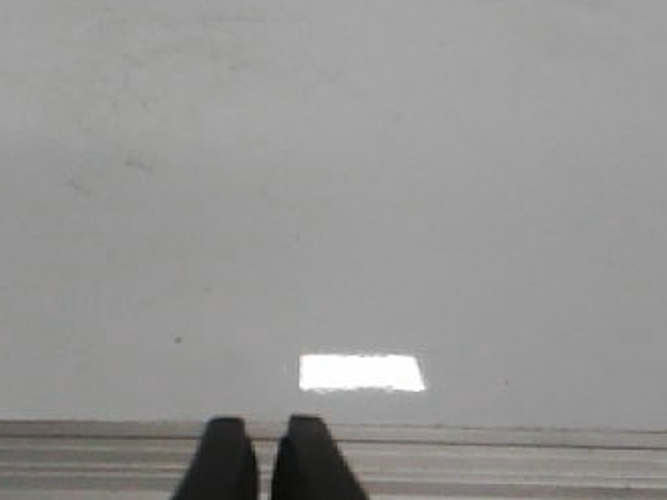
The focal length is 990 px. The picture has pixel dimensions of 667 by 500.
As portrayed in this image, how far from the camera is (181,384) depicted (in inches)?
7.27

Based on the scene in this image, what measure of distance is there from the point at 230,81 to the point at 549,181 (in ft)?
0.208

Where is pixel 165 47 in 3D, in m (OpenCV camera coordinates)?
(-0.032, -0.039, 0.186)

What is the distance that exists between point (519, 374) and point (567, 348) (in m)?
0.010

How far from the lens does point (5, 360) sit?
18.2 centimetres

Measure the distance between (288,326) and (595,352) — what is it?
0.057m

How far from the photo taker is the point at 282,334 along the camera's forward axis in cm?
18.7

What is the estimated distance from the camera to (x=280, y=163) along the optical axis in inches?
7.36

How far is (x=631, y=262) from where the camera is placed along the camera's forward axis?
0.624 ft

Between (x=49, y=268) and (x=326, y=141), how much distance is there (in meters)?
0.057

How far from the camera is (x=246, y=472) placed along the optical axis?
0.098 metres

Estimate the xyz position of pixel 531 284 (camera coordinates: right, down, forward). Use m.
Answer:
(0.037, 0.006, 0.189)

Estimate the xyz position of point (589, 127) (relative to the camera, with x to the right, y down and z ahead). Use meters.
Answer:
(0.048, -0.023, 0.190)

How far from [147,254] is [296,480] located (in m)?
0.095

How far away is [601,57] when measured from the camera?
0.626 ft

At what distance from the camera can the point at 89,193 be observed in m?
0.184

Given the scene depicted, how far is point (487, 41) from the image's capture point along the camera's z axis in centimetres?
19.0
